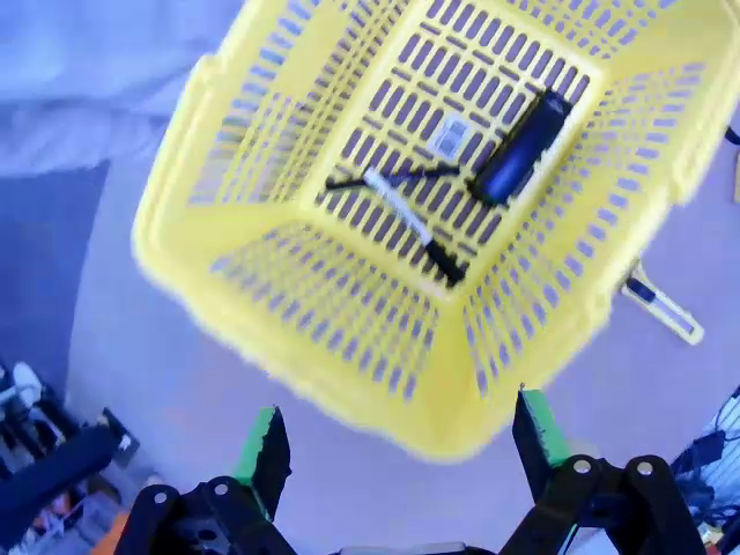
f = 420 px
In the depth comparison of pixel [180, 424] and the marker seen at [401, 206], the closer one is the marker seen at [401, 206].
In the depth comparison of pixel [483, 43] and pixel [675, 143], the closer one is pixel [675, 143].
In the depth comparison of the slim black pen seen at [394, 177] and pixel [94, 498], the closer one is the slim black pen seen at [394, 177].
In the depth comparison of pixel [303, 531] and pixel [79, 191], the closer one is pixel [303, 531].
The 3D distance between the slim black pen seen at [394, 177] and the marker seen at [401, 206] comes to 2.8cm.
